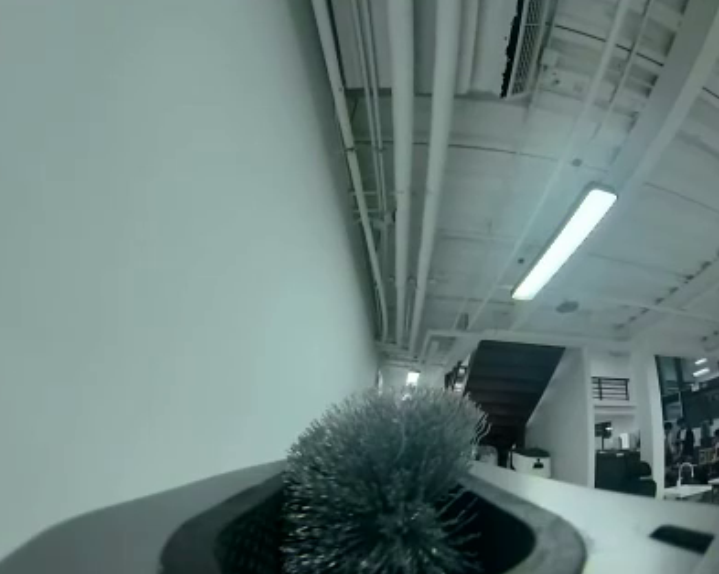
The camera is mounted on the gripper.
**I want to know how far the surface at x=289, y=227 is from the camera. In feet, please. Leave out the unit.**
3.1

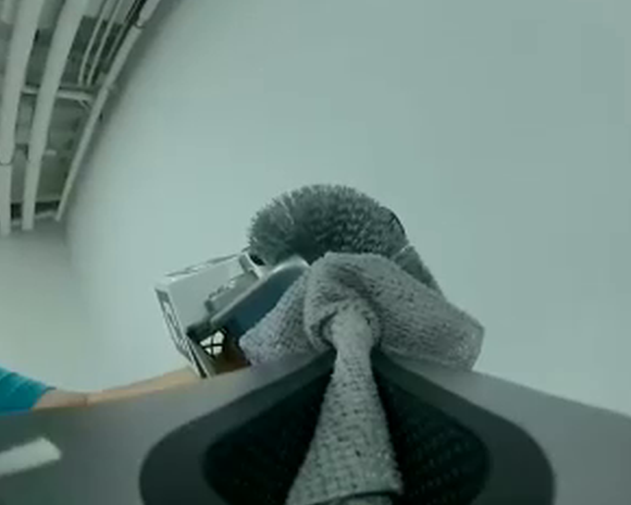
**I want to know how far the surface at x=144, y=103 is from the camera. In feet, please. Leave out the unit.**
4.0

